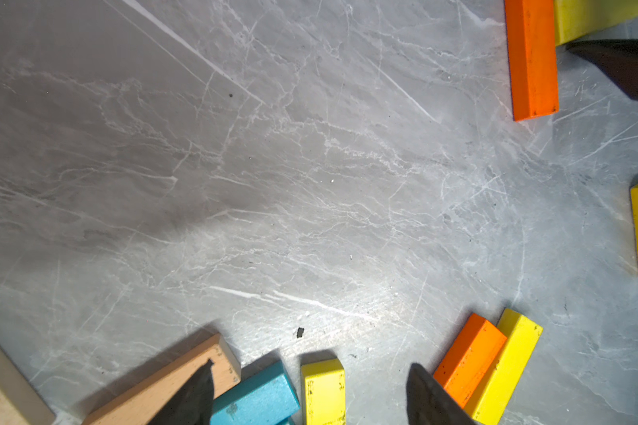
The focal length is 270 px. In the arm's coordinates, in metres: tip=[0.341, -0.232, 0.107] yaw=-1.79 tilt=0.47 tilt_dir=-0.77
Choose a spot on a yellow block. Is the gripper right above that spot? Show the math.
Yellow block: at (323, 410)
Spot straight below the gripper: (279, 296)
Error right in the picture ~ 0.028 m
Error up in the picture ~ -0.074 m
Picture right, in the arm's axes = (cos(yaw), sin(yaw)) = (cos(-1.79), sin(-1.79)) = (-0.217, -0.976)
Picture up, in the arm's axes = (-sin(yaw), cos(yaw)) = (0.976, -0.217)
Move = error right * picture right + error up * picture up = 0.028 * (-0.217, -0.976) + (-0.074) * (0.976, -0.217) = (-0.078, -0.011) m
Target = tip + move = (0.341, -0.232) + (-0.078, -0.011) = (0.263, -0.243) m
Distance to move = sqrt((-0.078)**2 + (-0.011)**2) = 0.079 m
Lined up (within 0.02 m)? 0.079 >= 0.02, so no
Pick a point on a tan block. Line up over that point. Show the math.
Tan block: at (154, 398)
Spot straight below the gripper: (279, 296)
Error right in the picture ~ -0.076 m
Error up in the picture ~ -0.047 m
Picture right, in the arm's axes = (cos(yaw), sin(yaw)) = (cos(-1.79), sin(-1.79)) = (-0.217, -0.976)
Picture up, in the arm's axes = (-sin(yaw), cos(yaw)) = (0.976, -0.217)
Move = error right * picture right + error up * picture up = -0.076 * (-0.217, -0.976) + (-0.047) * (0.976, -0.217) = (-0.029, 0.084) m
Target = tip + move = (0.341, -0.232) + (-0.029, 0.084) = (0.312, -0.148) m
Distance to move = sqrt((-0.029)**2 + 0.084**2) = 0.089 m
Lined up already (within 0.02 m)? 0.089 >= 0.02, so no
